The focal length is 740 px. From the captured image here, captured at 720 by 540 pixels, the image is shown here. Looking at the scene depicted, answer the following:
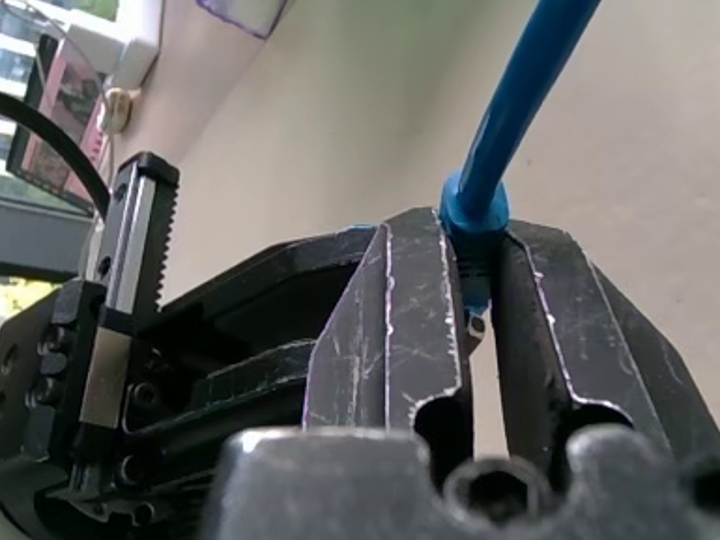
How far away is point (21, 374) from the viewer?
14.2 cm

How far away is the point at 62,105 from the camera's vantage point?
2.620 ft

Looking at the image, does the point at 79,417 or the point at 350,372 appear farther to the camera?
the point at 79,417

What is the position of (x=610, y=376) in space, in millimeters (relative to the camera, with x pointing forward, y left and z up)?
(67, -23, -10)

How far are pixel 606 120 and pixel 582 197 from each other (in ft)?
0.07

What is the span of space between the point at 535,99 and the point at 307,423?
43 millimetres

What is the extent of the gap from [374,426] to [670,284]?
4.99 inches

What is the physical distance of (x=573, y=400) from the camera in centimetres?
6.5

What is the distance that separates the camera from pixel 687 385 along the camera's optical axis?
2.64 inches

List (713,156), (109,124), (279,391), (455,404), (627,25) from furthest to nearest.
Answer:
1. (109,124)
2. (627,25)
3. (713,156)
4. (279,391)
5. (455,404)

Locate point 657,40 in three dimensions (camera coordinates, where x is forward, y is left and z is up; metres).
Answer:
(0.183, -0.077, 0.060)

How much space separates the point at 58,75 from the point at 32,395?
0.73 m

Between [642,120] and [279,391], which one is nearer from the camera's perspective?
[279,391]

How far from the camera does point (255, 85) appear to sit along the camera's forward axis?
1.404 feet

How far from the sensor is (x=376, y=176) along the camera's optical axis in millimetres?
295

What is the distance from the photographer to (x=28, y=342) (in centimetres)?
14.6

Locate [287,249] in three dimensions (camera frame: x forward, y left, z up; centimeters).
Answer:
(14.0, 1.4, 0.4)

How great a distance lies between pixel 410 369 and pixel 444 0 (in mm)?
239

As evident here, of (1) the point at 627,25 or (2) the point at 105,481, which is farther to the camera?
(1) the point at 627,25

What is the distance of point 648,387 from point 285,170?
1.063ft

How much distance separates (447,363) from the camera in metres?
0.07

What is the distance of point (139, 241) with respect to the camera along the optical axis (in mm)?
162

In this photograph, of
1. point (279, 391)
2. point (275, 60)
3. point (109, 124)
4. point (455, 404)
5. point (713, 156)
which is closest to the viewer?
point (455, 404)
